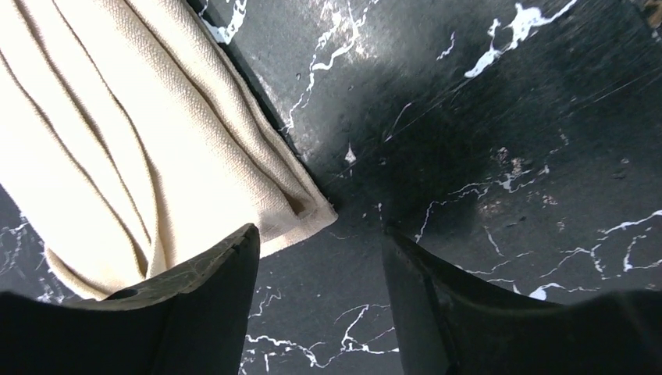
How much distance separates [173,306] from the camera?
64 mm

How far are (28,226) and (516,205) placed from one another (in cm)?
30.9

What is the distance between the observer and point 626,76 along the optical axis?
102 mm

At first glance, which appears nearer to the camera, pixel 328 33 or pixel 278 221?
pixel 328 33

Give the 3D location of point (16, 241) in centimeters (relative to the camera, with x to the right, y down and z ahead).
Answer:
(-23.5, 3.8, 25.3)

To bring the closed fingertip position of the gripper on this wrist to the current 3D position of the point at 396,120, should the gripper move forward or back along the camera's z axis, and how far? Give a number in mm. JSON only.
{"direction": "back", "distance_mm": 21}

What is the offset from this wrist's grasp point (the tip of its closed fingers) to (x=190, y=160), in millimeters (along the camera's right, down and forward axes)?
(-59, -31, 4)

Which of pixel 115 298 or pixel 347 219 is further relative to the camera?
pixel 347 219

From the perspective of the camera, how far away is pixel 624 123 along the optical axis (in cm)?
10.7

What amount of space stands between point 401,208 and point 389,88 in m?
0.050

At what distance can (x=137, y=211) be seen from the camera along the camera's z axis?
185 mm

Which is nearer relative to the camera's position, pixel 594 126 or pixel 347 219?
pixel 594 126

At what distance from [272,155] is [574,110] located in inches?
4.41

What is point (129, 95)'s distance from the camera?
0.482 ft

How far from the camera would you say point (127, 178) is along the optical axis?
0.570 ft

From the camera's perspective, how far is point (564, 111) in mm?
111

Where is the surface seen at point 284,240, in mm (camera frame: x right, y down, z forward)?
(-19, 24, 161)

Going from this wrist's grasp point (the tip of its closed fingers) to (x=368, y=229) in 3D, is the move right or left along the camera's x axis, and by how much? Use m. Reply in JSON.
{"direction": "right", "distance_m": 0.022}

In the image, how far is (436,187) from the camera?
13.5 cm

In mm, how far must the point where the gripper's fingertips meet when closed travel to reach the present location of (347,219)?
14

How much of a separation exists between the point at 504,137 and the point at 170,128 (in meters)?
0.135

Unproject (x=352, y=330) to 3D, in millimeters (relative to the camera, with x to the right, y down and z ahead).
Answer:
(15, 76, 184)

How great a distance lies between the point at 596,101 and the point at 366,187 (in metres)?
0.083

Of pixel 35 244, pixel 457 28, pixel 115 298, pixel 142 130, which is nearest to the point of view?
pixel 115 298

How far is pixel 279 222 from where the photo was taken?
0.153 m

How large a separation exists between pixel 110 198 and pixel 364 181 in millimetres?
143

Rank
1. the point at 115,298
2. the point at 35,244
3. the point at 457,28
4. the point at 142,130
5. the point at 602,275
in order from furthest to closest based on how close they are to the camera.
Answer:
the point at 35,244
the point at 142,130
the point at 602,275
the point at 457,28
the point at 115,298
